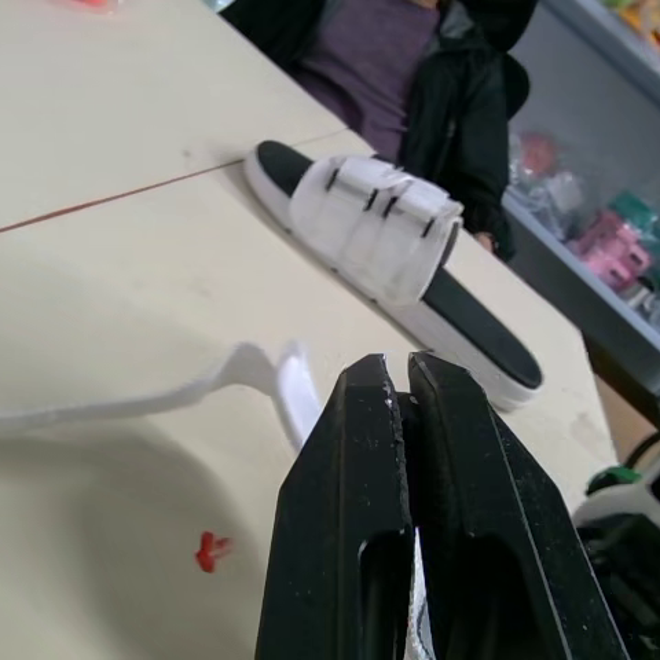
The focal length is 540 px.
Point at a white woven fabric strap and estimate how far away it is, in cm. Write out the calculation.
Pixel: (378, 223)
Endpoints: (298, 184), (440, 261)
Apparent size = √((440 - 298)² + (261 - 184)²) = 162 px
Actual size ≈ 10.5 cm
Distance from the camera = focal length × actual size / apparent size = 540 × 10.5 / 162 = 35.0 cm
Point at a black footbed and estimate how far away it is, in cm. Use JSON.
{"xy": [286, 165], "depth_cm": 38.8}
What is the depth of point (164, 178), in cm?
33.3
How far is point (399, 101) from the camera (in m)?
1.023
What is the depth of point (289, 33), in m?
0.910
